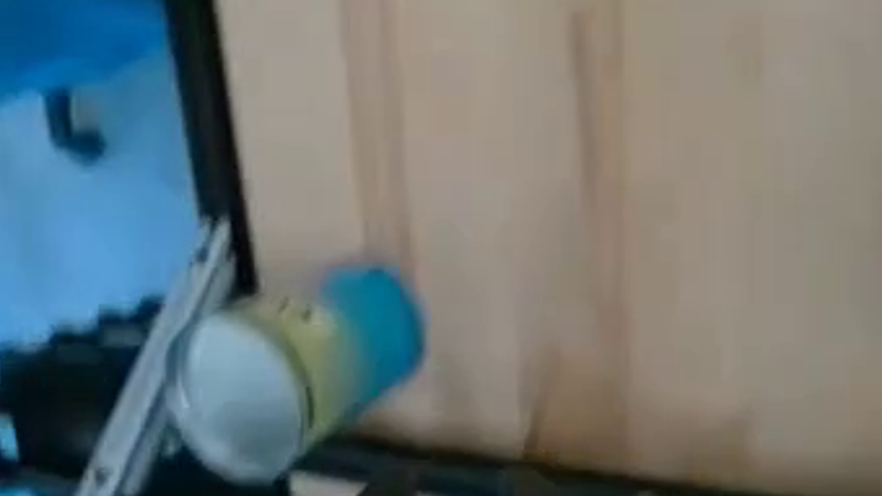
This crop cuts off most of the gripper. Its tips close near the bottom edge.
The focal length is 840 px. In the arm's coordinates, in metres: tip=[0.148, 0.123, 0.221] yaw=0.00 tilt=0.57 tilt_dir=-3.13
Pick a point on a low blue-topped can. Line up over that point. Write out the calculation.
Low blue-topped can: at (289, 359)
Where the gripper would land: (776, 202)
Error right in the image ≈ -0.144 m
Error up in the image ≈ -0.058 m
Image right, in the arm's axes = (cos(yaw), sin(yaw)) = (cos(0.00), sin(0.00)) = (1.000, 0.000)
Image up, in the arm's axes = (-sin(yaw), cos(yaw)) = (0.000, 1.000)
Move = error right × image right + error up × image up = -0.144 × (1.000, 0.000) + (-0.058) × (0.000, 1.000) = (-0.144, -0.058) m
New position = tip + move = (0.148, 0.123) + (-0.144, -0.058) = (0.004, 0.065) m
Distance to move = √((-0.144)² + (-0.058)²) = 0.155 m
Lined up already (within 0.02 m)? 0.155 ≥ 0.02, so no
